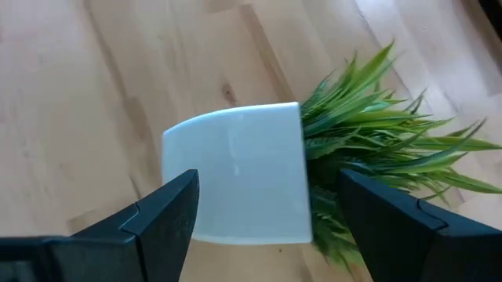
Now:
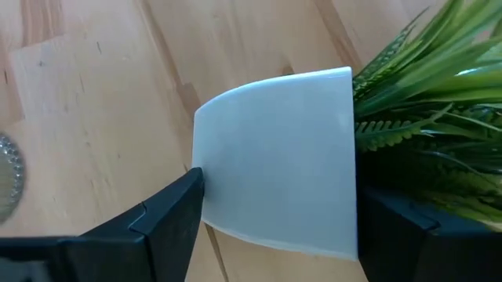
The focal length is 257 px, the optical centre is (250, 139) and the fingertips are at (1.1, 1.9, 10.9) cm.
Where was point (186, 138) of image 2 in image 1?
[133, 149]
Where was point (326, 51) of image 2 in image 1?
[259, 76]
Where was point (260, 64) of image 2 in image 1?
[203, 83]
